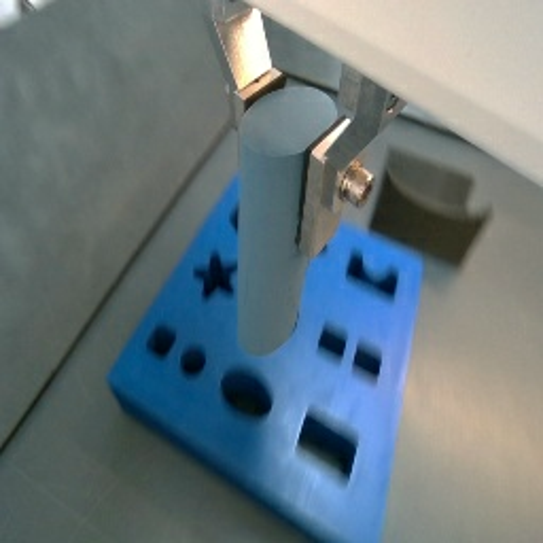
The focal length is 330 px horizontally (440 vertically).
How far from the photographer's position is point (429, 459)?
0.984 ft

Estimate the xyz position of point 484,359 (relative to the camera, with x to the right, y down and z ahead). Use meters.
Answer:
(0.234, 0.069, 0.351)

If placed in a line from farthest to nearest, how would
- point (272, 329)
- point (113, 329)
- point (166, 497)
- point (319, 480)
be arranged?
point (113, 329) → point (166, 497) → point (319, 480) → point (272, 329)

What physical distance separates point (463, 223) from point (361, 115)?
1.116 feet

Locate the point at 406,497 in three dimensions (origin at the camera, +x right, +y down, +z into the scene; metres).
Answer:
(0.122, 0.145, 0.284)

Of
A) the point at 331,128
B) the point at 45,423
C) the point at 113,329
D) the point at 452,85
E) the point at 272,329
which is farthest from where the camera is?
the point at 113,329

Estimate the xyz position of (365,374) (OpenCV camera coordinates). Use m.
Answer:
(0.096, 0.072, 0.316)

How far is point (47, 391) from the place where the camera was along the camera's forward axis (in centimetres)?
31.4

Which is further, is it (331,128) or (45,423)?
(45,423)

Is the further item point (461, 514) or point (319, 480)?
point (461, 514)

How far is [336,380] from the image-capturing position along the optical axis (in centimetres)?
28.0

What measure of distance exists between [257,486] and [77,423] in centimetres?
17.8

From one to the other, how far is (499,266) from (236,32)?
16.96 inches

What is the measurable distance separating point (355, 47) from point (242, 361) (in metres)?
0.234

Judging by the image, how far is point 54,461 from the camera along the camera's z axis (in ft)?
0.935

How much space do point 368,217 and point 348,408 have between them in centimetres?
23.8

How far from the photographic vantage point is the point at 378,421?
265 mm

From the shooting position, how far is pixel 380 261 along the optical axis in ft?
1.132

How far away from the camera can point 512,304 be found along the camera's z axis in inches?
15.28

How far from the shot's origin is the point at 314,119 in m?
0.124

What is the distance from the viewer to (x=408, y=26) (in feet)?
0.211

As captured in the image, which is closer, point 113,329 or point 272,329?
point 272,329

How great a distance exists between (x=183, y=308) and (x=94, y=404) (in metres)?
0.109
